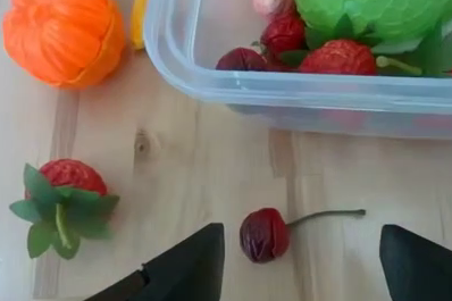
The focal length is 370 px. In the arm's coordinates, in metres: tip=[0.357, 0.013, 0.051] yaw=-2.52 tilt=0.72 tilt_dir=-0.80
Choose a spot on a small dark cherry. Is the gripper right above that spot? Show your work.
Small dark cherry: pixel (264, 236)
Going straight down, the gripper lands at: (309, 260)
Offset right in the picture ≈ -0.016 m
Offset up in the picture ≈ 0.007 m
Picture right, in the arm's axes = (cos(yaw), sin(yaw)) = (cos(-2.52), sin(-2.52)) = (-0.813, -0.582)
Picture up, in the arm's axes = (-sin(yaw), cos(yaw)) = (0.582, -0.813)
Move = offset right · picture right + offset up · picture up = -0.016 · (-0.813, -0.582) + 0.007 · (0.582, -0.813) = (0.017, 0.004) m
New position = tip + move = (0.357, 0.013) + (0.017, 0.004) = (0.374, 0.017) m
Distance to move = √(0.017² + 0.004²) = 0.017 m
Lined up (within 0.02 m)? 0.017 < 0.02, so yes
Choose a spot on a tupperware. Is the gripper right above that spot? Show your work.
Tupperware: pixel (381, 95)
Going straight down, the gripper lands at: (309, 260)
Offset right in the picture ≈ 0.023 m
Offset up in the picture ≈ 0.036 m
Picture right, in the arm's axes = (cos(yaw), sin(yaw)) = (cos(-2.52), sin(-2.52)) = (-0.813, -0.582)
Picture up, in the arm's axes = (-sin(yaw), cos(yaw)) = (0.582, -0.813)
Move = offset right · picture right + offset up · picture up = 0.023 · (-0.813, -0.582) + 0.036 · (0.582, -0.813) = (0.002, -0.043) m
New position = tip + move = (0.357, 0.013) + (0.002, -0.043) = (0.359, -0.030) m
Distance to move = √(0.002² + (-0.043)²) = 0.043 m
Lined up (within 0.02 m)? 0.043 ≥ 0.02, so no
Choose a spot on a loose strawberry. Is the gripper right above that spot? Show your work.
Loose strawberry: pixel (65, 192)
Going straight down, the gripper lands at: (309, 260)
Offset right in the picture ≈ -0.092 m
Offset up in the picture ≈ 0.024 m
Picture right, in the arm's axes = (cos(yaw), sin(yaw)) = (cos(-2.52), sin(-2.52)) = (-0.813, -0.582)
Picture up, in the arm's axes = (-sin(yaw), cos(yaw)) = (0.582, -0.813)
Move = offset right · picture right + offset up · picture up = -0.092 · (-0.813, -0.582) + 0.024 · (0.582, -0.813) = (0.089, 0.034) m
New position = tip + move = (0.357, 0.013) + (0.089, 0.034) = (0.446, 0.047) m
Distance to move = √(0.089² + 0.034²) = 0.095 m
Lined up (within 0.02 m)? 0.095 ≥ 0.02, so no
